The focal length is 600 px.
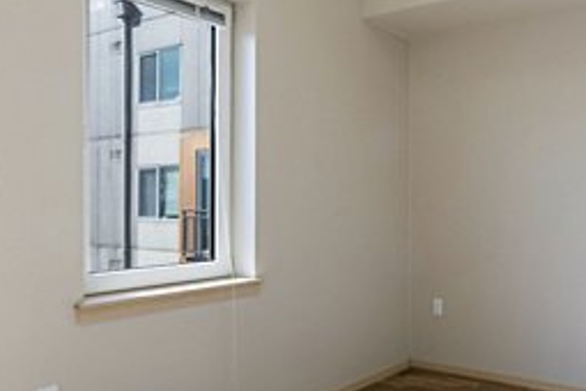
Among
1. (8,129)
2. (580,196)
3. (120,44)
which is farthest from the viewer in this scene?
(580,196)

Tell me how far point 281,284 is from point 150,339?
2.60 feet

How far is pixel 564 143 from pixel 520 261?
77 centimetres

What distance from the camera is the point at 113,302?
2435mm

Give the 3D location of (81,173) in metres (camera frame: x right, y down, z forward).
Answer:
(-0.76, -0.08, 2.38)

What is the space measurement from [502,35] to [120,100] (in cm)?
233

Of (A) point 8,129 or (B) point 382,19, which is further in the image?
(B) point 382,19

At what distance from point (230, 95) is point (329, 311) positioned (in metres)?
1.33

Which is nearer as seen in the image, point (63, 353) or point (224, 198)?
point (63, 353)

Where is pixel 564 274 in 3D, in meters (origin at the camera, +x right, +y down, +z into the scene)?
(1.64, 0.48, 3.38)

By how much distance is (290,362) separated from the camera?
3.21 meters

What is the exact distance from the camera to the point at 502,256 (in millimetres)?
3651

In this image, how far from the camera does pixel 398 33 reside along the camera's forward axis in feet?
13.0

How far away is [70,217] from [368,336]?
2.06m

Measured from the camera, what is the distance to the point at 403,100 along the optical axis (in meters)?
4.04

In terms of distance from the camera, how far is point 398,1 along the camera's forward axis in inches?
136

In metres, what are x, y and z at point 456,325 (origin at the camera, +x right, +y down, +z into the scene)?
(1.10, 0.87, 3.86)

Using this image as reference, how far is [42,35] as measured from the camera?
2.27 m

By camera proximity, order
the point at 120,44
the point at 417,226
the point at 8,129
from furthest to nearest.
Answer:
the point at 417,226, the point at 120,44, the point at 8,129

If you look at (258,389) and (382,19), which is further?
(382,19)

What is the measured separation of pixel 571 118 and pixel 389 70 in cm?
121

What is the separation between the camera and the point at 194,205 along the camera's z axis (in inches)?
117

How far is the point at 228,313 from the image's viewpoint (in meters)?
2.90
